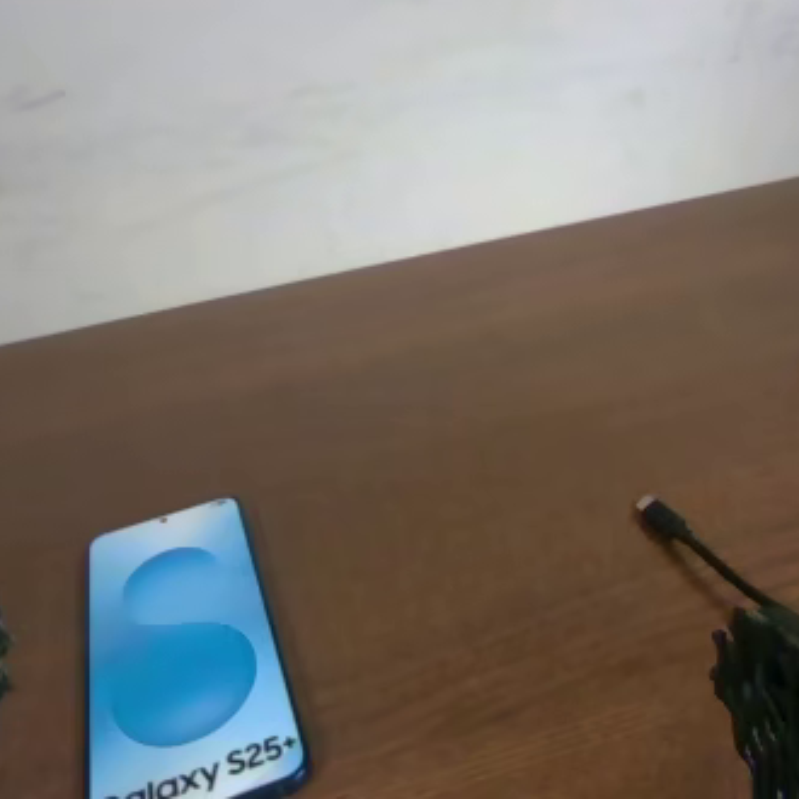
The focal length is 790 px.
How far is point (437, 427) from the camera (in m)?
0.440
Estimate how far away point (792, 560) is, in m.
0.323
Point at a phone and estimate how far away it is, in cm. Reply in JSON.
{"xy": [194, 725], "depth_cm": 28.4}
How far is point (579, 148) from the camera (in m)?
0.651
